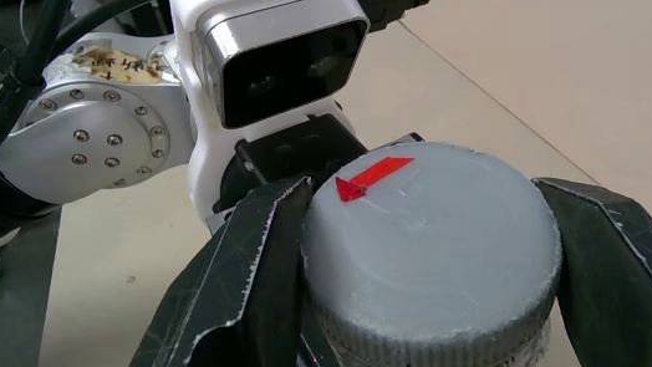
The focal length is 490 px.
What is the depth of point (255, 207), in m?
0.081
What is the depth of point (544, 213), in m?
0.089
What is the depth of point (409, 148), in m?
0.107
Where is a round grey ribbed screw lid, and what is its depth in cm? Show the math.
Pixel: (433, 269)
Edges: (304, 260), (560, 260)
Size in pixels = 560 - 304 = 256 px
Real size ≈ 4.4 cm
Depth = focal length · real size / size in pixels = 490 · 4.4 / 256 = 8.4 cm
